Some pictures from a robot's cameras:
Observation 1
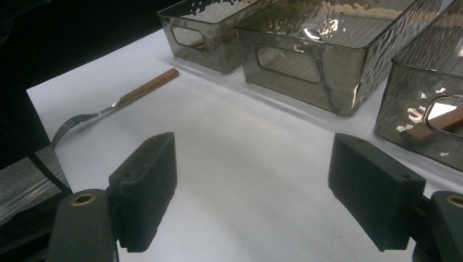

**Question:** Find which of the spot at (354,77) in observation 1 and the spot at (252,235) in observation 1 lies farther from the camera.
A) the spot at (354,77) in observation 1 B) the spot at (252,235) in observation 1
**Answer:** A

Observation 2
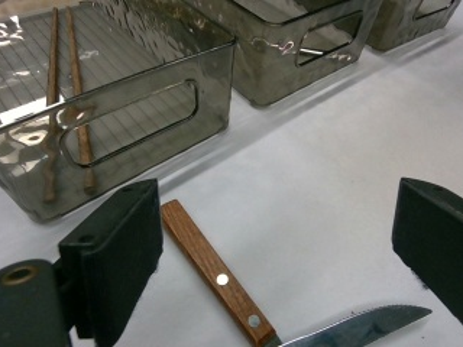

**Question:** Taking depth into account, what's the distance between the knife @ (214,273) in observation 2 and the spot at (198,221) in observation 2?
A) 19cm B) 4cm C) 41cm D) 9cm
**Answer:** B

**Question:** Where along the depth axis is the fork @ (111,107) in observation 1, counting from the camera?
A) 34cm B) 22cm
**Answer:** A

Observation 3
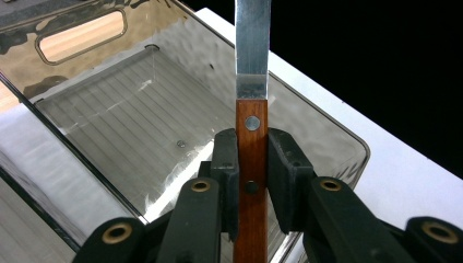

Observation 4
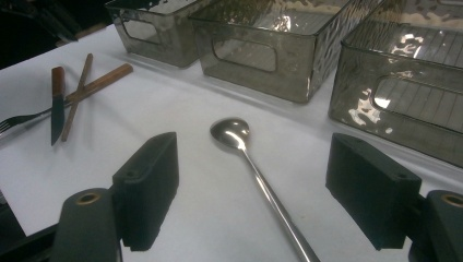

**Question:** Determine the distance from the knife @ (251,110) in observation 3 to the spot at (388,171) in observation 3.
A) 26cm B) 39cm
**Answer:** A

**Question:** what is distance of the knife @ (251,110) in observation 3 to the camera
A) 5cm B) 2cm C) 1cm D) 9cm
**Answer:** D

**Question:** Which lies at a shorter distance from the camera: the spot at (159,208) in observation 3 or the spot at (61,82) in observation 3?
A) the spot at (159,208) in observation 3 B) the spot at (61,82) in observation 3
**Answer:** A

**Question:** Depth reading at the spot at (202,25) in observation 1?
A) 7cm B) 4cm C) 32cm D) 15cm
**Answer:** C

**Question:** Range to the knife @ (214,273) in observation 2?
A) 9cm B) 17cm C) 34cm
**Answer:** B

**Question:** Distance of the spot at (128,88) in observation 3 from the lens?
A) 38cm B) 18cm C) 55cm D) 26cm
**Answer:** D

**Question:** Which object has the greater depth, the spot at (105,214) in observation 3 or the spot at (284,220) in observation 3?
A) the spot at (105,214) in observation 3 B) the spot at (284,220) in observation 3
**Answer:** A

